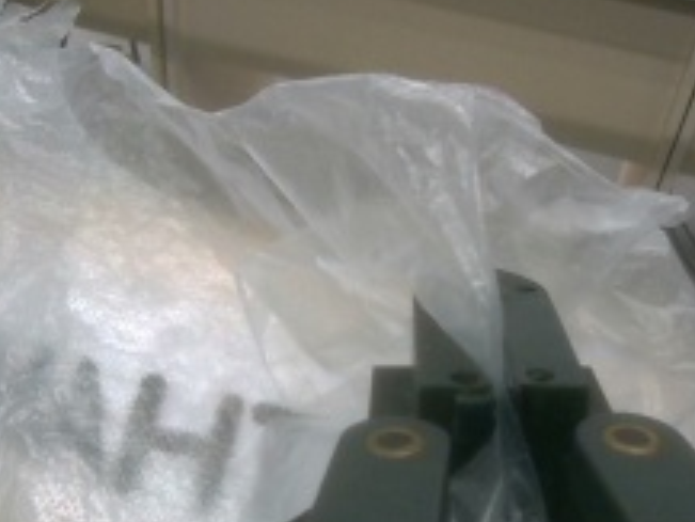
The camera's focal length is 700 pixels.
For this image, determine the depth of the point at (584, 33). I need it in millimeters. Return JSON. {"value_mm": 1393}
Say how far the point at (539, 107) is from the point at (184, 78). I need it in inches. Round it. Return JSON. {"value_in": 34}
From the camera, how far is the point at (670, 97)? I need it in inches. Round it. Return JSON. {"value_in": 55}
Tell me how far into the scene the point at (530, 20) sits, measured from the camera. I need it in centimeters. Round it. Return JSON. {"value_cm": 142}
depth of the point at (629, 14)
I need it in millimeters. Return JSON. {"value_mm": 1344}
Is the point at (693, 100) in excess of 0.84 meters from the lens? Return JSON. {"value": true}
